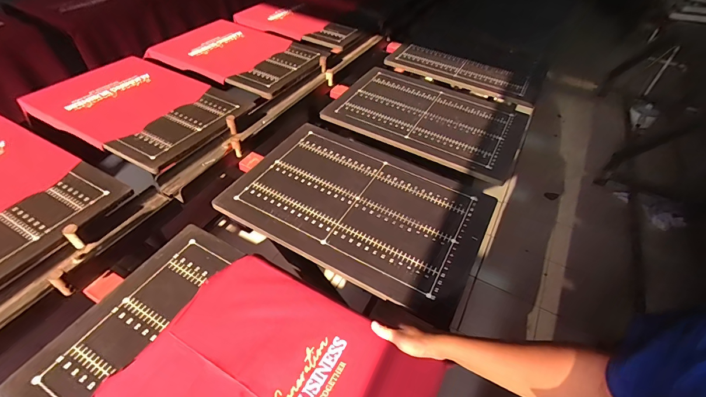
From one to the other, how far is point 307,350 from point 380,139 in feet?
2.28

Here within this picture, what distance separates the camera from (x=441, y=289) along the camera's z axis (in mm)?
726

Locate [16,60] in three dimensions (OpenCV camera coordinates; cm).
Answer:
(-155.3, -63.6, 161.5)

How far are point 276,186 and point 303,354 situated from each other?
1.445 ft

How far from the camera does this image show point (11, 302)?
0.66 meters

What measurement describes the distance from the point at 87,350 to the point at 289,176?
1.790 ft

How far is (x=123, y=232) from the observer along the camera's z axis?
776 millimetres

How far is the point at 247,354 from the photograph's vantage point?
1.939 feet

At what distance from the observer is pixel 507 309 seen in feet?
5.81

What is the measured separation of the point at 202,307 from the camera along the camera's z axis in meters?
0.64

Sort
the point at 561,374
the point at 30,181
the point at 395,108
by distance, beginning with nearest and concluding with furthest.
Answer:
1. the point at 561,374
2. the point at 30,181
3. the point at 395,108

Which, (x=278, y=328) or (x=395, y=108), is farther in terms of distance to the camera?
(x=395, y=108)

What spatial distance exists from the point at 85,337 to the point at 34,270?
21.4 cm

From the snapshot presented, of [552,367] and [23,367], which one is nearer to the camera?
[552,367]

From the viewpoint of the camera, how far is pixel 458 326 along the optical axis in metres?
1.75

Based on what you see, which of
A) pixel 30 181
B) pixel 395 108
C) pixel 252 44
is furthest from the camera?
pixel 252 44

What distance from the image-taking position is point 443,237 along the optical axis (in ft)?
2.72

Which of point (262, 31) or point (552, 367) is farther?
point (262, 31)

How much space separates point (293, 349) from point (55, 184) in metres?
0.76

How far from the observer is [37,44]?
166.4 centimetres

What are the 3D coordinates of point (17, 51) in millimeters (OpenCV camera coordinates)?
(-1548, -680, 1619)

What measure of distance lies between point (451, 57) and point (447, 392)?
1.38 meters

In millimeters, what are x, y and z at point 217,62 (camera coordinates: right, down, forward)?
(-555, -559, 1440)
